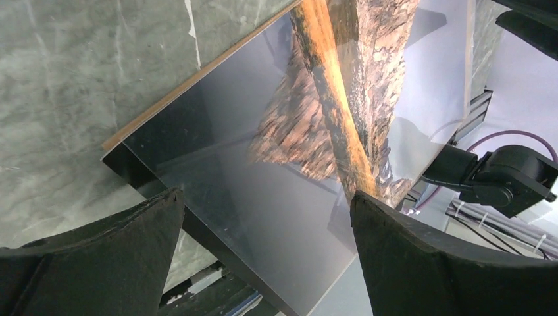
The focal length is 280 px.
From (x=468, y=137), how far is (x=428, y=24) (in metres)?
0.39

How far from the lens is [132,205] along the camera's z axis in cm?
16.7

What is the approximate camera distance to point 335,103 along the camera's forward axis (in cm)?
24.5

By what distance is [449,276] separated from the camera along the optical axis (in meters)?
0.06

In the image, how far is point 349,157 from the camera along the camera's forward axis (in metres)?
0.29

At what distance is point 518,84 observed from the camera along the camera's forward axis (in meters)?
0.56

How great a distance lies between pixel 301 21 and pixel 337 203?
0.608ft

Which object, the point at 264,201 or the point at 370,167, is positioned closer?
the point at 264,201

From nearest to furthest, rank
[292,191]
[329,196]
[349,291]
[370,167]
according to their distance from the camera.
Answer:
[292,191]
[329,196]
[370,167]
[349,291]

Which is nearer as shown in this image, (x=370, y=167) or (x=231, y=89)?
(x=231, y=89)

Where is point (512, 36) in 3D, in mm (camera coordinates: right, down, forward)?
(442, -232, 528)

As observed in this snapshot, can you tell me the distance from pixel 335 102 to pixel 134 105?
0.526 ft

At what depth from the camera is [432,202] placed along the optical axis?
58.1 cm

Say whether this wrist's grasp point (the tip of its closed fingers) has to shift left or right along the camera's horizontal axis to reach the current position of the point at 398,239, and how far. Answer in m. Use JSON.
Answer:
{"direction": "right", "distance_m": 0.044}

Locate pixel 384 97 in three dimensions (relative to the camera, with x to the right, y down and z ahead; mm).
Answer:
(110, -64, 292)

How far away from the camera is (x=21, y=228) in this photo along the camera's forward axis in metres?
0.13

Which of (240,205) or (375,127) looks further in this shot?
(375,127)

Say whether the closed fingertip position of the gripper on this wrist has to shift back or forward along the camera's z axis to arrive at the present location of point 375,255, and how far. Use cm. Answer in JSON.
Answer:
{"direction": "back", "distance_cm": 3.9}

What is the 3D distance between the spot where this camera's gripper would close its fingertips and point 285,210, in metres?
0.11

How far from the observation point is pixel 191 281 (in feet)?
0.73

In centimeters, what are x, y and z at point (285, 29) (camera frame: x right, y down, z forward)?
(0.5, -8.6, 18.8)

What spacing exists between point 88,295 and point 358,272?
43.8 centimetres

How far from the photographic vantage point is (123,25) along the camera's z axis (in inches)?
5.17

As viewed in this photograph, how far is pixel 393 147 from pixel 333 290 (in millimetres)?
224

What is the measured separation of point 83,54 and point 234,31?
81 millimetres

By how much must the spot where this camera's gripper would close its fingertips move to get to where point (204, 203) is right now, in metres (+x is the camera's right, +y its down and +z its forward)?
(-0.045, 0.012, 0.047)

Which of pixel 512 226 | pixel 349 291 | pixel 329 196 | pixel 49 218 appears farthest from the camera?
pixel 512 226
